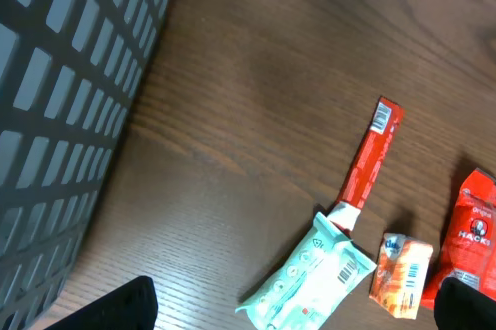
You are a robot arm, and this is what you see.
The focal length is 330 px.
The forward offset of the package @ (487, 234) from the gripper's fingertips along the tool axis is twenty centimetres.
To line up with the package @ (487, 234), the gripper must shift right.
